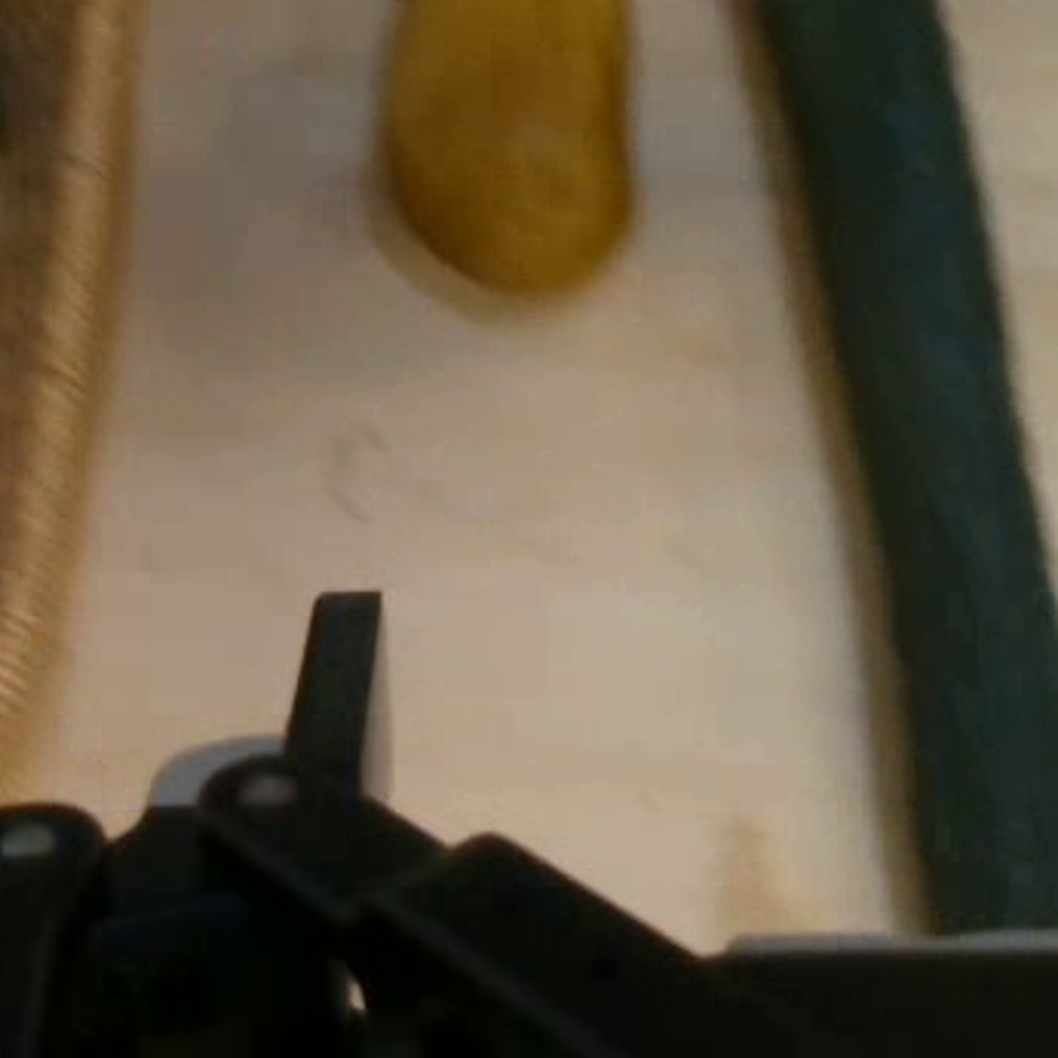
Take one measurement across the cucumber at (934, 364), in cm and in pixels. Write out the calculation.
Real span ≈ 3.3 cm
Edge pixels: (846, 382), (1003, 351)
Span in the image = sqrt((1003 - 846)^2 + (382 - 351)^2) = 160 px
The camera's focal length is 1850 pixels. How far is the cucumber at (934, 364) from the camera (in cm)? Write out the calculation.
Depth = focal length * real span / span in the image = 1850 * 3.3 / 160 = 38.2 cm
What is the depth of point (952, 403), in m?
0.388
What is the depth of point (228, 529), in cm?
41.0
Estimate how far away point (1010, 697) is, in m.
0.365
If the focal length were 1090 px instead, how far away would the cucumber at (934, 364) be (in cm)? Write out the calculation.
Depth = focal length * real span / span in the image = 1090 * 3.3 / 160 = 22.5 cm
